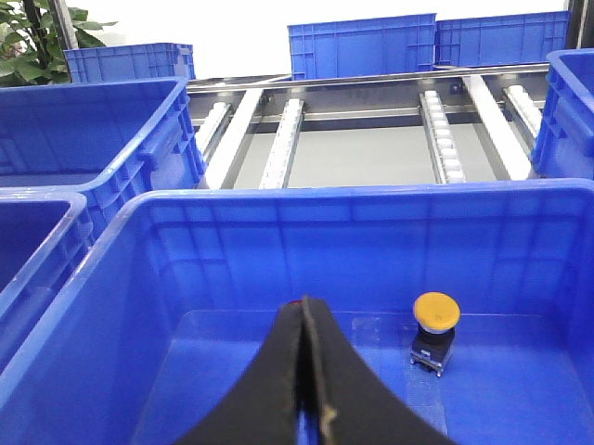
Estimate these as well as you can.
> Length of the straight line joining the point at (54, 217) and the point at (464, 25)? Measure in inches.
62.2 in
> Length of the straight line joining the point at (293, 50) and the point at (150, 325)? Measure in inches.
44.1 in
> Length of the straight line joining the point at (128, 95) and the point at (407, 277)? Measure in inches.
21.1 in
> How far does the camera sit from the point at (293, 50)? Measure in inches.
54.7 in
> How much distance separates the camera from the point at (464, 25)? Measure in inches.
64.0 in
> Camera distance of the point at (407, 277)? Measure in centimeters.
46.5 cm
